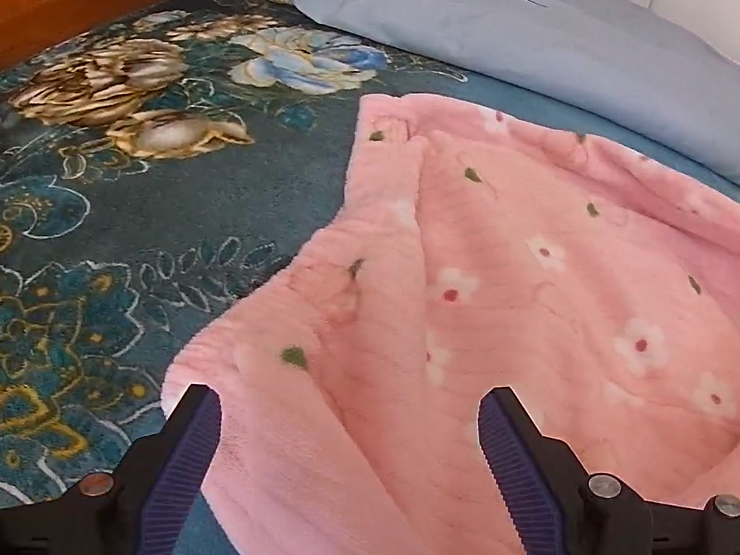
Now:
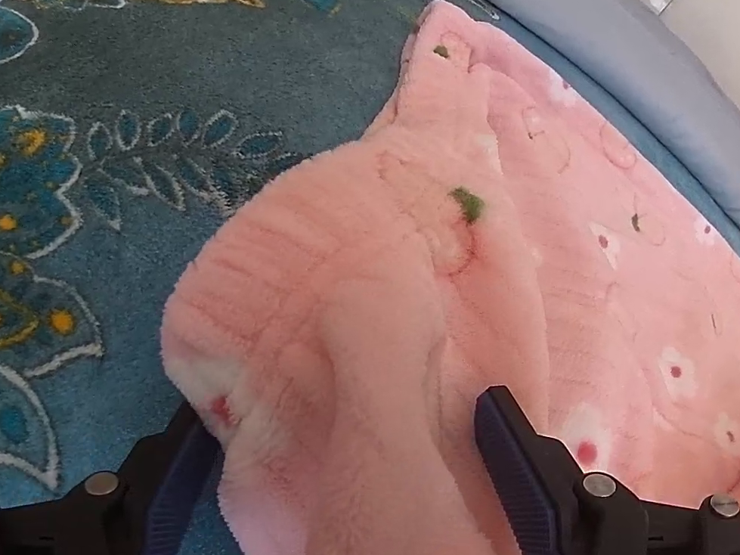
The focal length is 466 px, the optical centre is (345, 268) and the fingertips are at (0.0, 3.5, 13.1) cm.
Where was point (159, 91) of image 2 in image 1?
[183, 233]
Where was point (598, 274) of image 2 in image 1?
[541, 285]
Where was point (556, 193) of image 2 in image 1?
[492, 222]
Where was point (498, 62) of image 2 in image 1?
[434, 123]
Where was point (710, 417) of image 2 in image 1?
[688, 383]
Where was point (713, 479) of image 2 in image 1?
[697, 446]
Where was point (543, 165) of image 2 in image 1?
[478, 202]
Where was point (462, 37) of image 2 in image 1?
[393, 116]
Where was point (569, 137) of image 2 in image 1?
[509, 168]
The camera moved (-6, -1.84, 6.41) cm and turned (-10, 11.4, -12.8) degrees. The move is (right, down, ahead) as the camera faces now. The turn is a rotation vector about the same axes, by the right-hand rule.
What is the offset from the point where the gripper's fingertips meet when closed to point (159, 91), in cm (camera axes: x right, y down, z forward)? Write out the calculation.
In image 1: (183, 233)
Lens distortion: too large to triangulate
Estimated depth: about 18.5 cm
Right of the camera: about -8.3 cm
Down from the camera: about -7.9 cm
Offset = (right, down, depth) - fingertips = (-8.3, -7.9, 18.5) - (0.0, 3.5, 13.1) = (-8.3, -11.4, 5.4) cm
If I closed now, would that point be between the fingertips? no
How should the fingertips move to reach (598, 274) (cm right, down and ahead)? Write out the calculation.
In image 1: (541, 285)
Lens distortion: too large to triangulate
Estimated depth: about 20.6 cm
Right of the camera: about 12.5 cm
Down from the camera: about 0.3 cm
Offset = (right, down, depth) - fingertips = (12.5, 0.3, 20.6) - (0.0, 3.5, 13.1) = (12.5, -3.2, 7.5) cm
If I closed now, would that point be between the fingertips? no
